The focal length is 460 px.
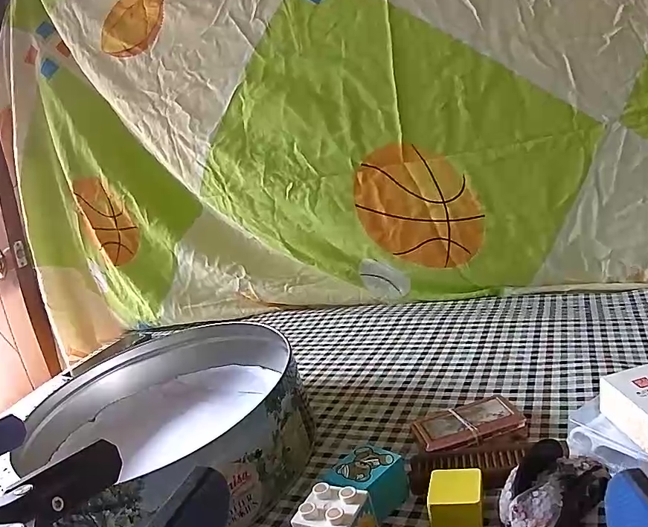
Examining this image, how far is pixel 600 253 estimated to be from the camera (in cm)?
47.6

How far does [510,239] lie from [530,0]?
29.6 centimetres

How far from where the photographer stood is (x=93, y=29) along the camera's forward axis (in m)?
0.641

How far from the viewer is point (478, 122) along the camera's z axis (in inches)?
19.25

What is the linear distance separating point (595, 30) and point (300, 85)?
0.359 meters

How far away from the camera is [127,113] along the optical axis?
0.655m

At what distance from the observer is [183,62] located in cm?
60.0

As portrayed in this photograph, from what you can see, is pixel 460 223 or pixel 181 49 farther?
pixel 181 49

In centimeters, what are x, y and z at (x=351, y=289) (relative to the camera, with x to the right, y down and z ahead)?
(3.8, 3.5, 62.9)

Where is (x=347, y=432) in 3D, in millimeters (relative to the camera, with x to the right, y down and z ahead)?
(16, 130, 338)

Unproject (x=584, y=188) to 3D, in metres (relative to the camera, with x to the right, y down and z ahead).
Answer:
(0.292, -0.097, 0.462)

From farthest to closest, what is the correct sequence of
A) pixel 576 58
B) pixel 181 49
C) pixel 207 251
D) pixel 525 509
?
pixel 207 251 > pixel 181 49 > pixel 576 58 > pixel 525 509

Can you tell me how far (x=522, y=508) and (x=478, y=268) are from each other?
391 millimetres

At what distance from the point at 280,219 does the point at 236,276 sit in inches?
4.82

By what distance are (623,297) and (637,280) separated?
0.034m

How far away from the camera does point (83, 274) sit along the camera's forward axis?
797 millimetres

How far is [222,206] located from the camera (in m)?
0.652

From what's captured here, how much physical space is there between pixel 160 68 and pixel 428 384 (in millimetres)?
578

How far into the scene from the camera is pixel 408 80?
50.4 centimetres

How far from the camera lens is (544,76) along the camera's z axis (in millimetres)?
448

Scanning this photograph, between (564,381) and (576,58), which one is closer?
(564,381)

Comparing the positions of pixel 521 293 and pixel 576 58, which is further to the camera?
pixel 521 293

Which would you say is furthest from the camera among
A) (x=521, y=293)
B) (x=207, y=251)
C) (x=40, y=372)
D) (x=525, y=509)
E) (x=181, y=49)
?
(x=40, y=372)
